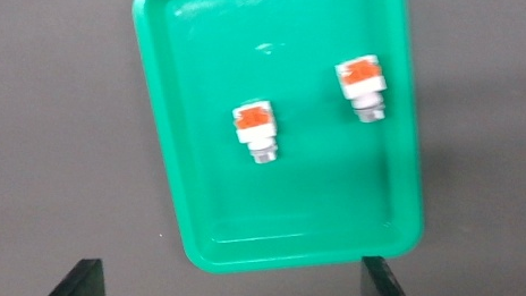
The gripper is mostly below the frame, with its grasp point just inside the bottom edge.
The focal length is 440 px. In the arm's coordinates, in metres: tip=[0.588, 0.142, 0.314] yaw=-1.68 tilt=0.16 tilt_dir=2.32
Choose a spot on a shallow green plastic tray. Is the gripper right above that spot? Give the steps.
Shallow green plastic tray: at (234, 33)
Spot straight below the gripper: (283, 115)
Gap right in the image ≈ -0.051 m
Gap up in the image ≈ 0.089 m
Image right, in the arm's axes = (cos(yaw), sin(yaw)) = (cos(-1.68), sin(-1.68)) = (-0.109, -0.994)
Image up, in the arm's axes = (-sin(yaw), cos(yaw)) = (0.994, -0.109)
Move = gap right × image right + gap up × image up = -0.051 × (-0.109, -0.994) + 0.089 × (0.994, -0.109) = (0.094, 0.041) m
New position = tip + move = (0.588, 0.142) + (0.094, 0.041) = (0.682, 0.183) m
Distance to move = √(0.094² + 0.041²) = 0.103 m
Lined up (within 0.02 m)? 0.103 ≥ 0.02, so no
